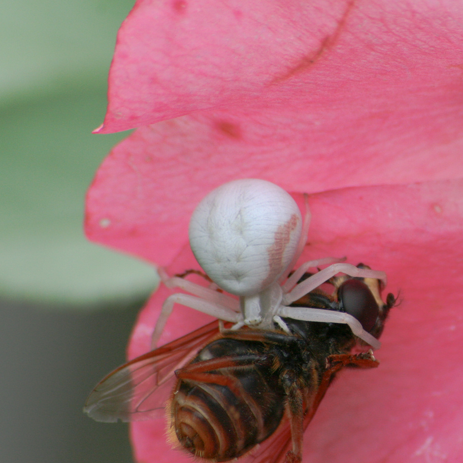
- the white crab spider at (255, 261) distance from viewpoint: 2.6 inches
